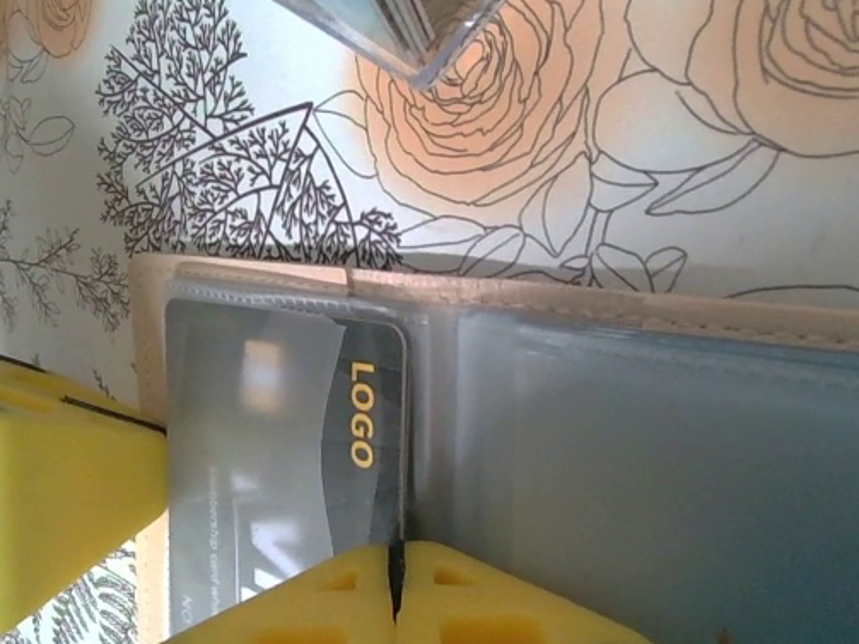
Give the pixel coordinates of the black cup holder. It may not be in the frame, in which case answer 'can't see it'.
can't see it
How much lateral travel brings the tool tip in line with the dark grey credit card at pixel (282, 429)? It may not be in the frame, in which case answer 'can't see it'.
Left by 1.8 centimetres.
